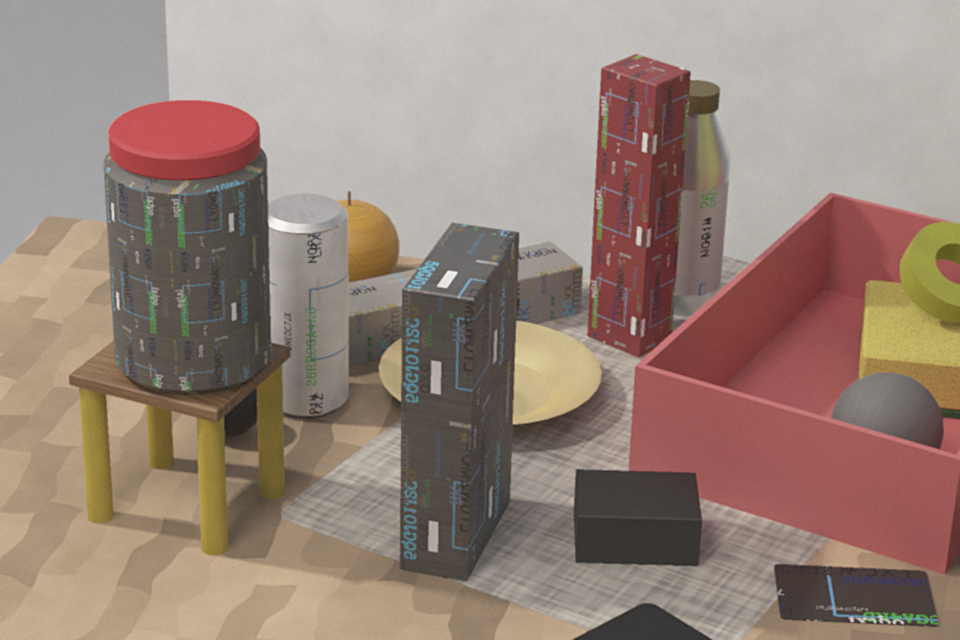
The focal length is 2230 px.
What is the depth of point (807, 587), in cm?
124.2
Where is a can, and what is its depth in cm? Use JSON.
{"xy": [310, 301], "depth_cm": 135.6}
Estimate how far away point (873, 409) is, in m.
1.30
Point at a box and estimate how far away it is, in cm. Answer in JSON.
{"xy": [457, 399], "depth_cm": 118.8}
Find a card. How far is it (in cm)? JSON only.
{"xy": [854, 595], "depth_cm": 123.6}
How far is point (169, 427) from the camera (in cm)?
133.0
